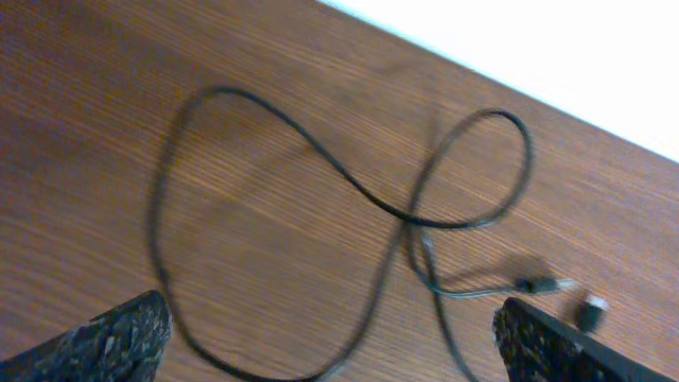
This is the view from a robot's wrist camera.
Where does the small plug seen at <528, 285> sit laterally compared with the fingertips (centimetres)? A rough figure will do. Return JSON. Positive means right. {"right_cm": 12}
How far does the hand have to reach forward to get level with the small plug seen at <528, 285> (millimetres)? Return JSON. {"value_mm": 94}
